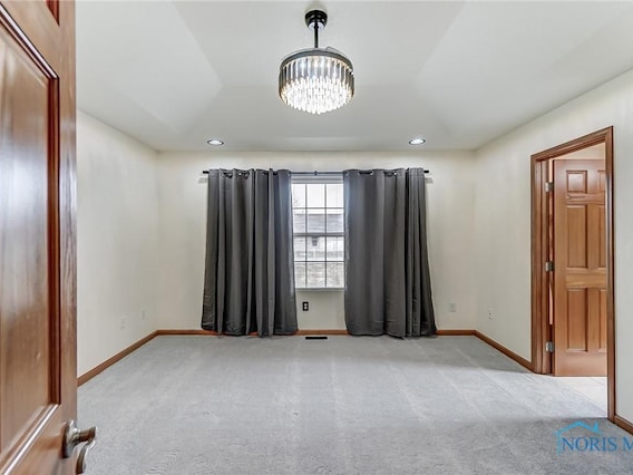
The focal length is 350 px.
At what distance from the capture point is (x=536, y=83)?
2.49m

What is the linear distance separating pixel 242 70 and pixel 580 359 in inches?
149

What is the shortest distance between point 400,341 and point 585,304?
1813 millimetres

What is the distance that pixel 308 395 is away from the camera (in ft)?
8.91

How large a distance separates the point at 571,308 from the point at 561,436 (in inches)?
53.6

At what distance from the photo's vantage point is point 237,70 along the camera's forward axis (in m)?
2.64

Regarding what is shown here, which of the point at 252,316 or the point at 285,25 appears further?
the point at 252,316

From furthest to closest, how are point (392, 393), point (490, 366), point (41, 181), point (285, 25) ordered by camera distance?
point (490, 366) > point (392, 393) > point (285, 25) > point (41, 181)

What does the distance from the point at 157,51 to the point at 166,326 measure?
324 centimetres

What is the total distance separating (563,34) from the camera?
78.0 inches

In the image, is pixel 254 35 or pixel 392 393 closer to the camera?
pixel 254 35

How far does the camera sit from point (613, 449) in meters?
2.04

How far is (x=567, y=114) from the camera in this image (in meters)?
2.78

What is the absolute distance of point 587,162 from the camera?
310cm

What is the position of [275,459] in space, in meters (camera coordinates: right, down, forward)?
(-0.23, 1.24, 1.95)

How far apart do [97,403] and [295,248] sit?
8.45 feet

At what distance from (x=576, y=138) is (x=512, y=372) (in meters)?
2.06

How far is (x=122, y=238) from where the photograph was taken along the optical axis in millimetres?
3593

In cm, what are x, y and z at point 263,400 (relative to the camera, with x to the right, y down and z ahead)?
(-40, 123, 263)

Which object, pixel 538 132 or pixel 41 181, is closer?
pixel 41 181

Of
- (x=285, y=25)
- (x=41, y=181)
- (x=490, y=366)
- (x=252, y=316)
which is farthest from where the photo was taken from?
(x=252, y=316)

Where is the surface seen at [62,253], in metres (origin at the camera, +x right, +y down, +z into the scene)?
(-0.55, 0.03, 0.75)

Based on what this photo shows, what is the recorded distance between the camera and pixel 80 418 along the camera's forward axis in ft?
7.93
